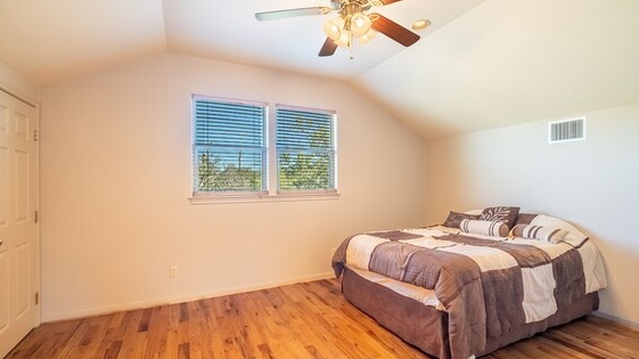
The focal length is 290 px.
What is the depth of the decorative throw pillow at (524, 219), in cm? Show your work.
Edges: (514, 224), (538, 214)
Real size ≈ 29.3 cm
Size in pixels = √((538 - 514)² + (224 - 214)²) = 26 px
Distance = focal length · real size / size in pixels = 290 · 29.3 / 26 = 326.8 cm
